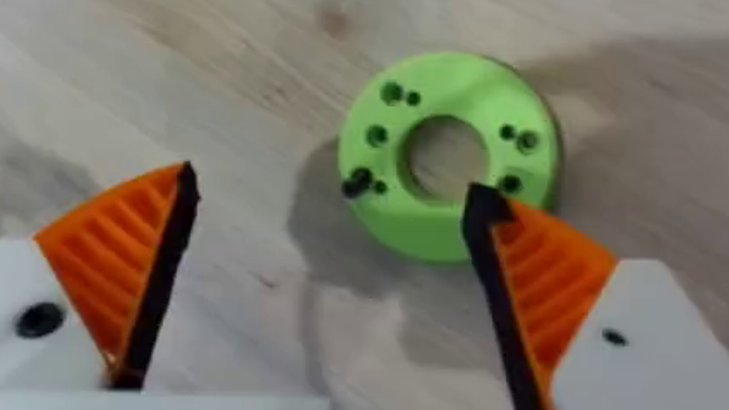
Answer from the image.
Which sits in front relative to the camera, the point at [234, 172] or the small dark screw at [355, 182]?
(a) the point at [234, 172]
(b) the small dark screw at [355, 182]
(b)
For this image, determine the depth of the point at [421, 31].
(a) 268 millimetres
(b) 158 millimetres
(a)
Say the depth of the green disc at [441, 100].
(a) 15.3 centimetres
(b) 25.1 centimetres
(b)
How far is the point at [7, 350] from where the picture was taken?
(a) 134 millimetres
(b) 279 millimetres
(a)
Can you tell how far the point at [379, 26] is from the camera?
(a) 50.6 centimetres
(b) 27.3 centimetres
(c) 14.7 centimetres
(b)
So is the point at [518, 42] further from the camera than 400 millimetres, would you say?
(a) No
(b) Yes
(a)
